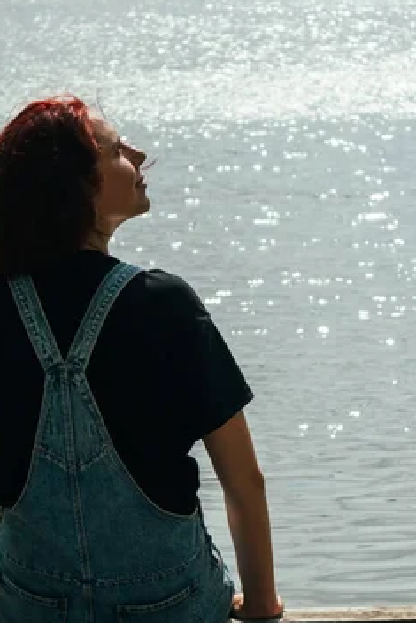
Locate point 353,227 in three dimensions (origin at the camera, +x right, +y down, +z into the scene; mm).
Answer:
(1386, -802, 18568)

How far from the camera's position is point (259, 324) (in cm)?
1336

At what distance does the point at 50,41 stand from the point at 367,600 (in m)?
49.7

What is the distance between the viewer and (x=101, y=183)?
11.9ft

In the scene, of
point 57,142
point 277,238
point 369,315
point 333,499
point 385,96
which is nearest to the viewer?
point 57,142

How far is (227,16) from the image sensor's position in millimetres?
76459

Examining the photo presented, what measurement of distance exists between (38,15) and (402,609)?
2929 inches

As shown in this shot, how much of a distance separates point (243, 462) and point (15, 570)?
0.48 metres

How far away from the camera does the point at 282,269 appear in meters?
15.9

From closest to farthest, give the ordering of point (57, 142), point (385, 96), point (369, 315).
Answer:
point (57, 142) → point (369, 315) → point (385, 96)

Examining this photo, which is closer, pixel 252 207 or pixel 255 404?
pixel 255 404

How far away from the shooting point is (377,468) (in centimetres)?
921

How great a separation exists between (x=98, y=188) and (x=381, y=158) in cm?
2190

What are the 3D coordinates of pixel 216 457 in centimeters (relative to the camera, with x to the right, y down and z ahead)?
(2, 28, 370)

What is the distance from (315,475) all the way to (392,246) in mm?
8230

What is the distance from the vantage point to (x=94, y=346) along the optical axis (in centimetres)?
354

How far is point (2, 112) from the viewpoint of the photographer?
31901 millimetres

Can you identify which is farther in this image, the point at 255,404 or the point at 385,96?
the point at 385,96

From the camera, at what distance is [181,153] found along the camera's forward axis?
26.3m

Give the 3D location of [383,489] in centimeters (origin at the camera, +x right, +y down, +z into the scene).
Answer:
(80, 81, 885)

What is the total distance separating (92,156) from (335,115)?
2870cm

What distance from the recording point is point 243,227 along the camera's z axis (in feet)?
61.4

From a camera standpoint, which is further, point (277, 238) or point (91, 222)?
point (277, 238)
